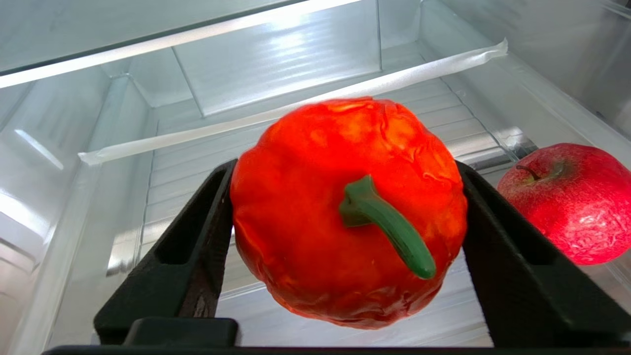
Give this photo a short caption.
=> A robot gripper holds bright red produce inside what looks like a fridge.
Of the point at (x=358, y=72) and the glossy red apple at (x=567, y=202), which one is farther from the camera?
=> the point at (x=358, y=72)
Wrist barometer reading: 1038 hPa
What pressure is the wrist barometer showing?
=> 1038 hPa
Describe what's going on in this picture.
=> A black gripper is holding a shiny orange-red item with a green stem, which looks like a pepper or a tomato. Behind it is a pale, partly see-through compartment that looks like the inside of a fridge. A red, apple-like fruit sits at the right.
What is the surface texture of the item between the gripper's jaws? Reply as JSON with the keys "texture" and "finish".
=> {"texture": "wrinkled", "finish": "shiny"}
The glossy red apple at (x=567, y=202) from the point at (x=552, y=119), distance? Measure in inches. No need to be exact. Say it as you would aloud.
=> five inches
